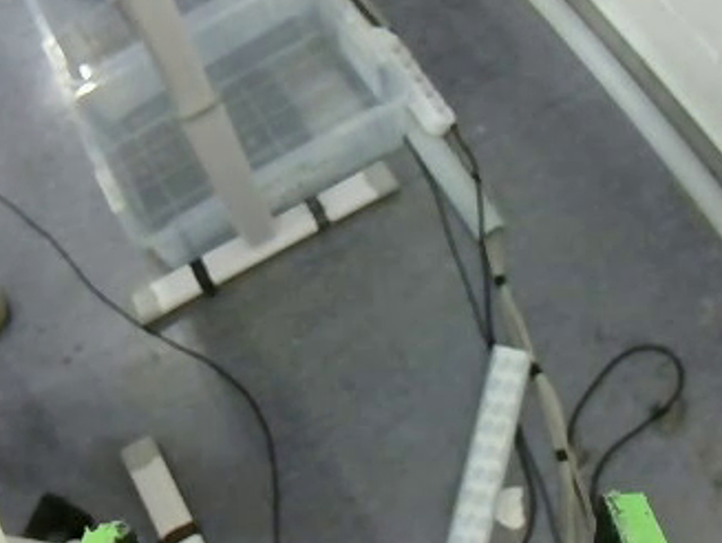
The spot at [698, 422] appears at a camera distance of 1.19 m.
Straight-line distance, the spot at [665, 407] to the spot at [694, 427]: 0.06 m.
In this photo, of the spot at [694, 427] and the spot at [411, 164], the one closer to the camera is the spot at [694, 427].
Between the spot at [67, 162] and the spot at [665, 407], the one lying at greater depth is the spot at [67, 162].
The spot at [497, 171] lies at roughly 1.39 m from the camera.
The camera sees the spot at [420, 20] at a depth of 1.55 m.
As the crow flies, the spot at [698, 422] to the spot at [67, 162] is 1.25 m.
